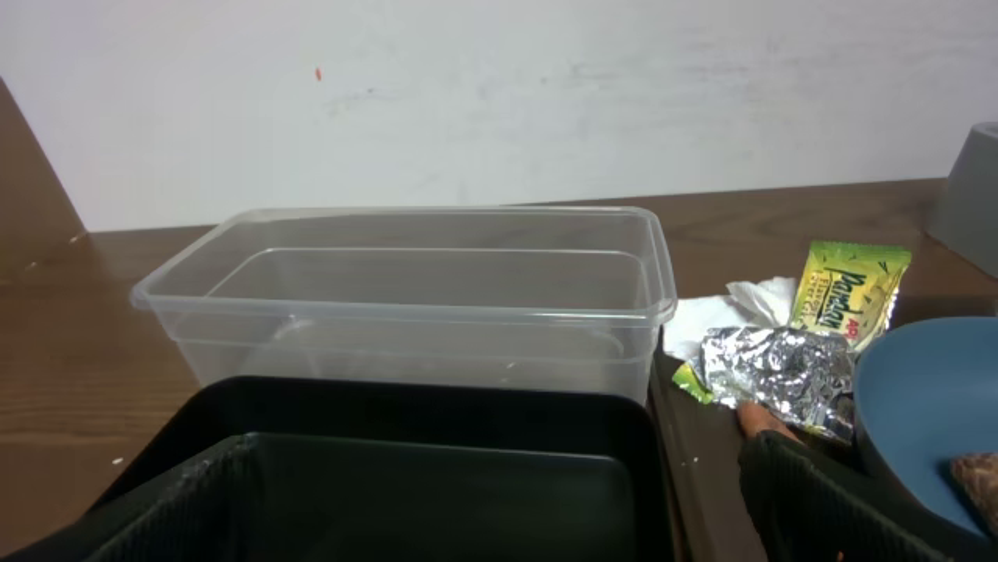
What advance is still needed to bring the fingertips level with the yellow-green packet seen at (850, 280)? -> Around 21.4 cm
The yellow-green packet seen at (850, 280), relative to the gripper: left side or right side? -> Right
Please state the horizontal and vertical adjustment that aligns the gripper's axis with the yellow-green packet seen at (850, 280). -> 21.9 cm to the right and 6.6 cm down
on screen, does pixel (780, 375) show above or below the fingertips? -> Above
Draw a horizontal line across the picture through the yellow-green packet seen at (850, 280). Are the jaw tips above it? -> No
